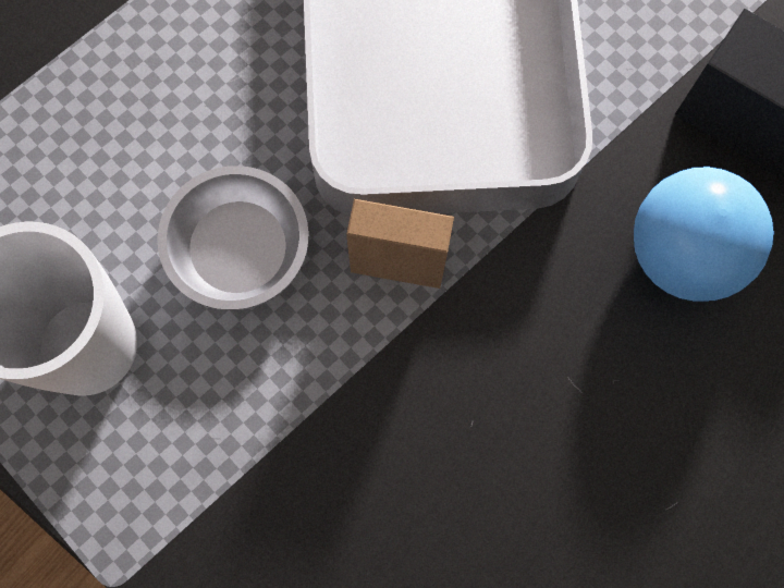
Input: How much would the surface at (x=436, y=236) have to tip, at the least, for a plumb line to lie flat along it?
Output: around 90 degrees
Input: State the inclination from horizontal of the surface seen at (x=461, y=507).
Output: around 0 degrees
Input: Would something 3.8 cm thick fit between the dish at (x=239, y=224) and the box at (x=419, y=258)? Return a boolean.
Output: false
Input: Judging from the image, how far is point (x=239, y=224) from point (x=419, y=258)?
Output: around 10.7 cm
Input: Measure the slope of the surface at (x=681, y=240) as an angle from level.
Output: around 39 degrees
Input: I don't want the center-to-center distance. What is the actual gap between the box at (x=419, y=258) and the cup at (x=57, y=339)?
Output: around 10.9 cm
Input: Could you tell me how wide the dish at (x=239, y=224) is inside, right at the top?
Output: around 6.7 cm
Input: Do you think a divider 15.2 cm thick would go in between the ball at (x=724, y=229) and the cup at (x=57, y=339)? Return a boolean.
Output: true
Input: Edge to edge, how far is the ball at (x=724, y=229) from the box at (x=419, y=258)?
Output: around 9.3 cm
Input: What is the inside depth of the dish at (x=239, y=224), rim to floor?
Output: around 1.8 cm
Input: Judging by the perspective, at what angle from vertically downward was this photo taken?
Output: around 15 degrees
